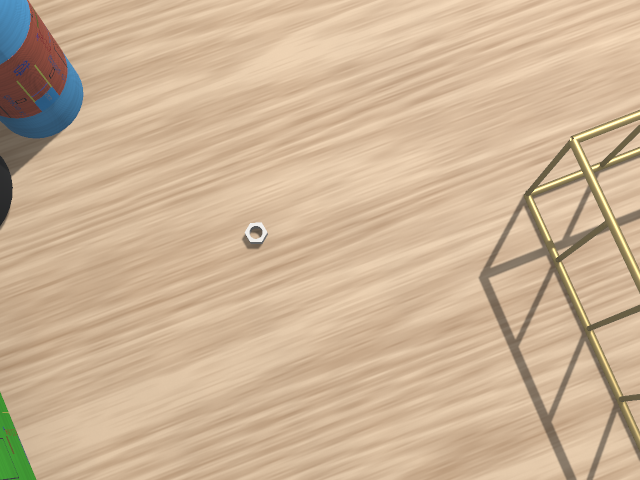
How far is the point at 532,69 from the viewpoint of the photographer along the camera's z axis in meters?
0.623

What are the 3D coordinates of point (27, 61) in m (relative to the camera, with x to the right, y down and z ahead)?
(-0.166, -0.101, 0.519)

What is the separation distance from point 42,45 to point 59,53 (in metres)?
0.035

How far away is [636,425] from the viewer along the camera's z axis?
568mm

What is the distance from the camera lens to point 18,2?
1.599ft

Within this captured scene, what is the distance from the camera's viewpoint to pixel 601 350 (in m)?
0.577

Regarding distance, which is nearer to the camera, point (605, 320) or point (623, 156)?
point (605, 320)

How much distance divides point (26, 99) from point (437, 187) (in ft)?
0.869

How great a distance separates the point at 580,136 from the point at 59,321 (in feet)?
1.112

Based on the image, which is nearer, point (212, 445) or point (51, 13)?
point (212, 445)

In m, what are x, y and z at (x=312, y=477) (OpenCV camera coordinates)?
(-0.005, 0.147, 0.567)

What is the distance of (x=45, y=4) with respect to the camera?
63.4 centimetres

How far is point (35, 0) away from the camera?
0.634 metres

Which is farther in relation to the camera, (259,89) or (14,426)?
(259,89)

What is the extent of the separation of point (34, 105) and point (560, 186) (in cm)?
34.0

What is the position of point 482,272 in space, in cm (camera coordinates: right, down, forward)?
(10.5, 2.1, 59.4)

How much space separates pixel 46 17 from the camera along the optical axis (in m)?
0.632

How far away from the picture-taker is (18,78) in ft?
1.723

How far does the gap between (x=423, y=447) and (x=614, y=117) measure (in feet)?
0.834

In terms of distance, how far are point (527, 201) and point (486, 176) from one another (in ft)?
0.104

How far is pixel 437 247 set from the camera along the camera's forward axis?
1.959 ft
